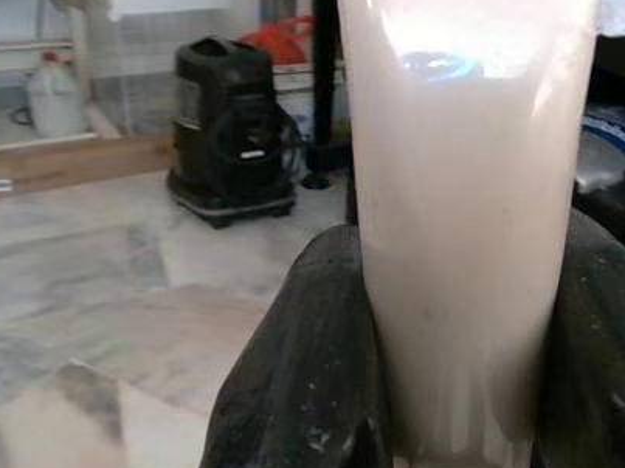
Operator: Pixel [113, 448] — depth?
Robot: Around 1.049 meters.
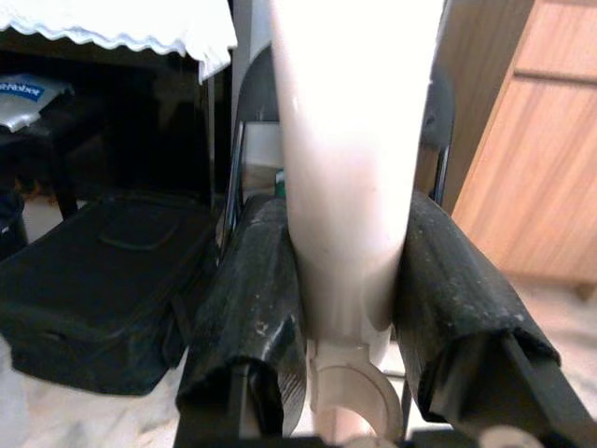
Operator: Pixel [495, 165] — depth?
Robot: Around 1.080 meters.
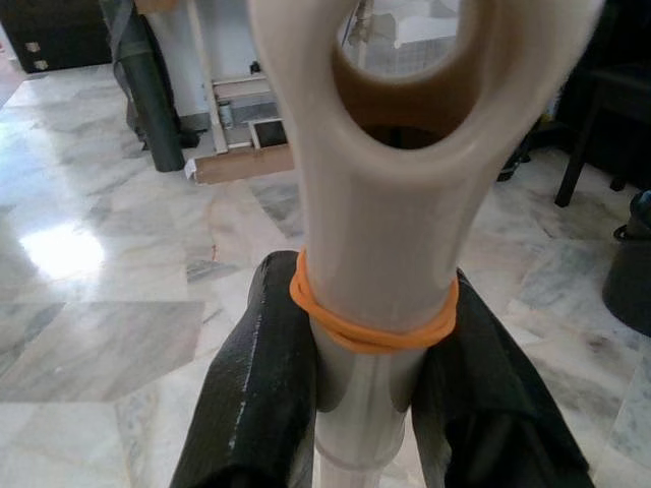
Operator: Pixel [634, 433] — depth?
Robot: Around 0.840 meters.
